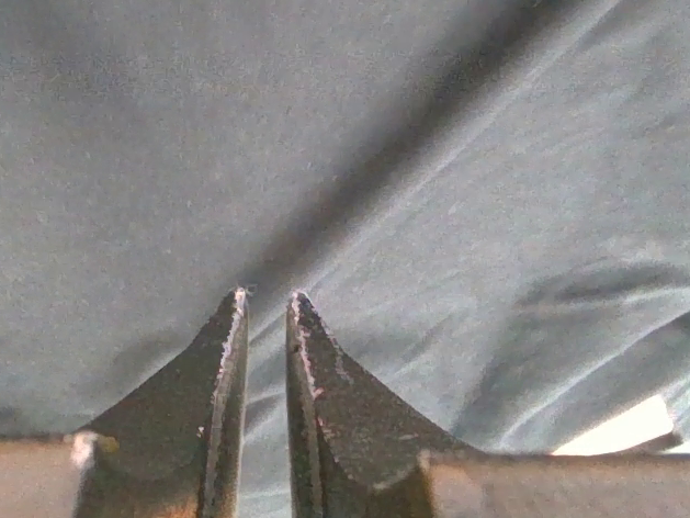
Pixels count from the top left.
Work out how far the spot at pixel (686, 262) is from the camera's viewpoint. Tell me briefly.
Around 11.6 in.
Between the spot at pixel (686, 262) and the spot at pixel (290, 271), what's the distance? Tell me briefly.
I get 6.3 in.
Where along the depth axis is the spot at pixel (553, 405), counting from the camera? Tell me briefly.
I'd say 14.0 in.
Give me the depth of the spot at pixel (327, 398). Tell me briefly.
Roughly 3.6 in.
how far apart the spot at pixel (189, 299) and the spot at pixel (553, 405)
Tell me briefly.
Around 7.8 in.
Give me the depth of the spot at pixel (592, 406). Tell me briefly.
14.3 in, roughly.
Estimate depth: the spot at pixel (42, 514). Tell me briefly.
Its depth is about 1.2 in.
What's the camera's distance to the spot at pixel (290, 271)? Tell me briefly.
Around 9.6 in.
